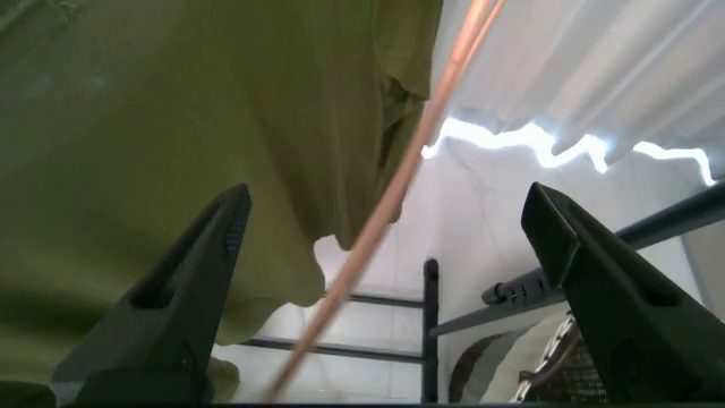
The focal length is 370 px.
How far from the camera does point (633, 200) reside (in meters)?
1.178

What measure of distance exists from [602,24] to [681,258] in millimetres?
800

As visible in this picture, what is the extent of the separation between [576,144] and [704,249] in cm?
48.5

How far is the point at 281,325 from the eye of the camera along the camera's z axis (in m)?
0.926

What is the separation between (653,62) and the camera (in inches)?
34.61

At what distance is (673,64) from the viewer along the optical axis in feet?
2.860

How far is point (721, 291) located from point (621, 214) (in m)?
0.323

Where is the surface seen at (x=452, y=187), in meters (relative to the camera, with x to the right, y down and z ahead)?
(0.288, -0.056, 1.134)

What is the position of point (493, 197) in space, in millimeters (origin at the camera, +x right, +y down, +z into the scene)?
(417, -25, 1136)

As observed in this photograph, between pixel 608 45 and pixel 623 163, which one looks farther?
pixel 623 163

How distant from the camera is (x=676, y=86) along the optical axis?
0.930 meters

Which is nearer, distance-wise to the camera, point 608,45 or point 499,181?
point 608,45

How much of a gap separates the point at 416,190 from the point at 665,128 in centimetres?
77.8

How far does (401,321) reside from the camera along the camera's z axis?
94.8 cm

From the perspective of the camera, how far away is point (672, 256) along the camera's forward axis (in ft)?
3.679

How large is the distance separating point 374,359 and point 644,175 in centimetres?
108.7

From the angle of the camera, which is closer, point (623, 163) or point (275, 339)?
point (275, 339)

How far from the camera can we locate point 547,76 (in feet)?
3.171

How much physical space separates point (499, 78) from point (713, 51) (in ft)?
1.514

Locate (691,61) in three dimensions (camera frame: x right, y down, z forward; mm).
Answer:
(793, -344, 857)

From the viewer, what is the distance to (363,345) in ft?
3.018
